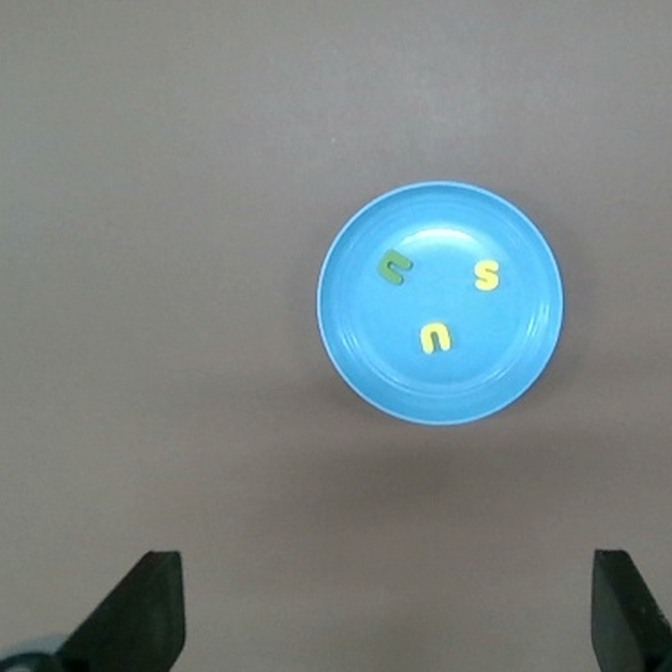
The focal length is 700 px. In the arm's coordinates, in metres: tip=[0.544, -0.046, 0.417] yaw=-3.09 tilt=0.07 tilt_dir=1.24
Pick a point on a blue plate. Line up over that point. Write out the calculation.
Blue plate: pixel (438, 291)
Where the gripper would land: (434, 302)
Offset right in the picture ≈ 0.002 m
Offset up in the picture ≈ 0.009 m
Picture right, in the arm's axes = (cos(yaw), sin(yaw)) = (cos(-3.09), sin(-3.09)) = (-0.999, -0.052)
Picture up, in the arm's axes = (-sin(yaw), cos(yaw)) = (0.052, -0.999)
Move = offset right · picture right + offset up · picture up = 0.002 · (-0.999, -0.052) + 0.009 · (0.052, -0.999) = (-0.002, -0.009) m
New position = tip + move = (0.544, -0.046) + (-0.002, -0.009) = (0.542, -0.055) m
Distance to move = √((-0.002)² + (-0.009)²) = 0.009 m
Already lined up (within 0.02 m)? 0.009 < 0.02, so yes
